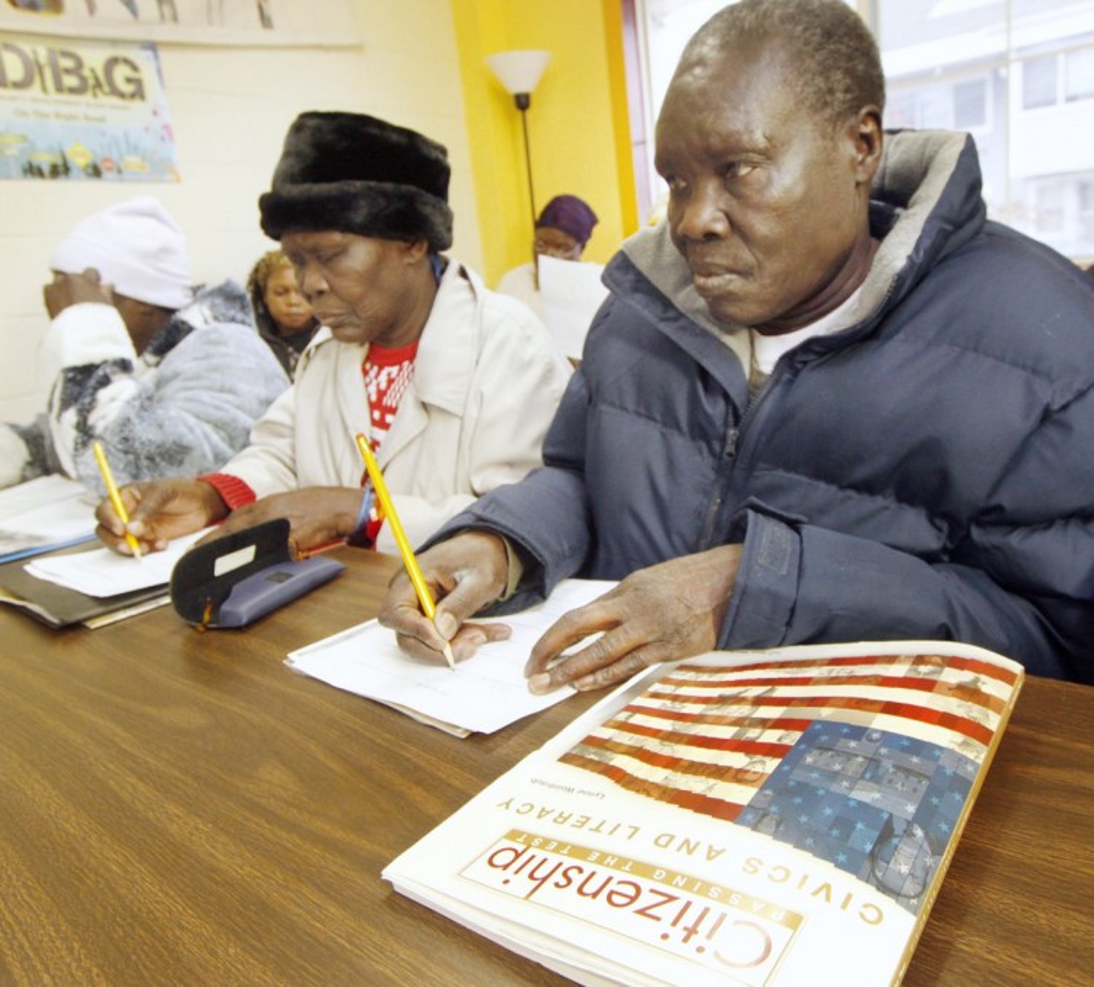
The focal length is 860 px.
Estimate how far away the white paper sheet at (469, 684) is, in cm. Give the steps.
Edges: (289, 653), (613, 587)
Physical span ~ 28.6 cm
Span in pixels = sqrt((613 - 289)**2 + (653 - 587)**2) = 331 px
Distance from the camera = focal length * physical span / span in pixels = 860 * 28.6 / 331 = 74.3 cm
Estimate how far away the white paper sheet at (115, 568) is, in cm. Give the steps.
Edges: (25, 564), (206, 534)
Physical span ~ 25.4 cm
Span in pixels = sqrt((206 - 25)**2 + (564 - 534)**2) = 183 px
Distance from the camera = focal length * physical span / span in pixels = 860 * 25.4 / 183 = 119.4 cm
